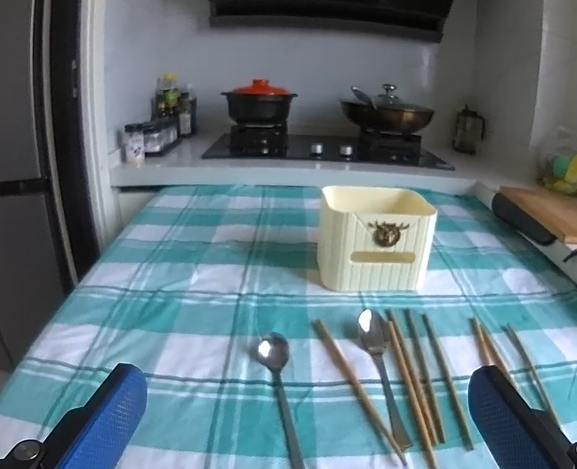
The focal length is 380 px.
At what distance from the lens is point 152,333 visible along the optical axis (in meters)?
0.45

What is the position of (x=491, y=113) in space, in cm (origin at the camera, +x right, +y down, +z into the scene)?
(75.8, -46.9, 126.5)

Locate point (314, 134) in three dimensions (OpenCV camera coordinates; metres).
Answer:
(0.103, -0.403, 1.514)

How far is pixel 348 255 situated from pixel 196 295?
22.3 cm

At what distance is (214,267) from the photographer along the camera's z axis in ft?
2.02

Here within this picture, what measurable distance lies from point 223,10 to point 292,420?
1.37 metres

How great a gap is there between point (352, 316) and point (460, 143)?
1.19 m

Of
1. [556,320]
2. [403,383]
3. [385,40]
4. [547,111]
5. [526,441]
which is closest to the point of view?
[526,441]

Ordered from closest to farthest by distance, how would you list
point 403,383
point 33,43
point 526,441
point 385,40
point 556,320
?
1. point 526,441
2. point 403,383
3. point 556,320
4. point 33,43
5. point 385,40

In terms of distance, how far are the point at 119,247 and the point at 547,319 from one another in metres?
0.75

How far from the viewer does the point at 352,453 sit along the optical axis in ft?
0.99

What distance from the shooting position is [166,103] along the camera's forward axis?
1.30 metres

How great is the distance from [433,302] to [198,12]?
137.9cm

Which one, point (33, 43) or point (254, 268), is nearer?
point (254, 268)

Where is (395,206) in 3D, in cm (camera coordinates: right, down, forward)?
(18.1, -4.8, 63.4)

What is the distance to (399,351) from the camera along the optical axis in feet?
1.41

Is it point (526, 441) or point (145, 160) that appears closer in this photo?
point (526, 441)

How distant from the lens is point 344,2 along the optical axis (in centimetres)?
118.7

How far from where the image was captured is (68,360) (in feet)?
1.29

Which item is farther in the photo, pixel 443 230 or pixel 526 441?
pixel 443 230

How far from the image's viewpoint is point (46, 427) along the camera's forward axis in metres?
0.29

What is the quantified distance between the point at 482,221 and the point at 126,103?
1055 mm

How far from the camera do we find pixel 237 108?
46.23 inches
